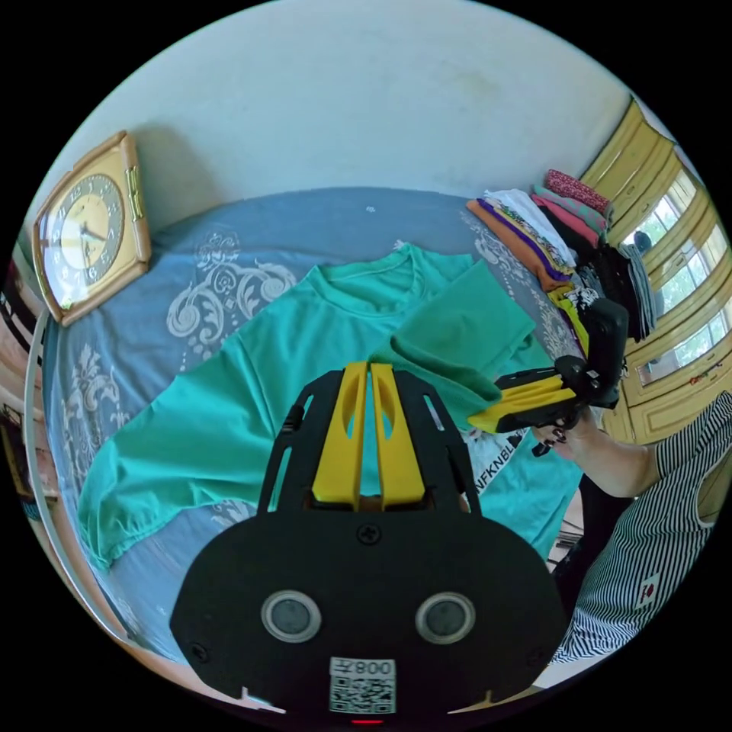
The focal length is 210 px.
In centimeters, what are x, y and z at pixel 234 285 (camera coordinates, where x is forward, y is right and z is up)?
(39.3, -29.6, 19.2)

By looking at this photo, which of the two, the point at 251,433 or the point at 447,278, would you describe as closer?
the point at 251,433

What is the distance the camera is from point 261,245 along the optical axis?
43.9 cm

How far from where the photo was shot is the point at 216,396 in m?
0.306

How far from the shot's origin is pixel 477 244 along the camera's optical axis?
62.0 centimetres

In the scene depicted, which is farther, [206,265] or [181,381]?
[206,265]

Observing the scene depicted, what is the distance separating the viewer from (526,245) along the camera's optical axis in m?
0.606

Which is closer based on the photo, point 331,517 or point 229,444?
point 331,517

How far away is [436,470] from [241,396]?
0.343m

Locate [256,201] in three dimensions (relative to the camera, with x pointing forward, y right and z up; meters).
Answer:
(0.491, -0.357, 0.542)

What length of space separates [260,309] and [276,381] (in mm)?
162

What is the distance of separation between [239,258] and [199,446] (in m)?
0.422

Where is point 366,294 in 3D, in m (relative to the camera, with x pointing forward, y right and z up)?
(0.444, -0.007, 0.169)

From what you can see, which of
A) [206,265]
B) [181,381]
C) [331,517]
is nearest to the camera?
[331,517]

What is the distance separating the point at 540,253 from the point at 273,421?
986 mm

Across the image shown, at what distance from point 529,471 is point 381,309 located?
505 mm

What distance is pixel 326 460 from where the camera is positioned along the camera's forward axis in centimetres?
7.1

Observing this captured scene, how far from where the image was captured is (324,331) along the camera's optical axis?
0.399m

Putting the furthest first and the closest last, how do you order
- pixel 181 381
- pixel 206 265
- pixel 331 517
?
pixel 206 265 > pixel 181 381 > pixel 331 517

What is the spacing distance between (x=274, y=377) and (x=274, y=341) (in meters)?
0.069

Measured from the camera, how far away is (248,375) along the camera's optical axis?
12.96 inches

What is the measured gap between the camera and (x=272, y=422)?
319mm

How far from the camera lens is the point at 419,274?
49.3cm
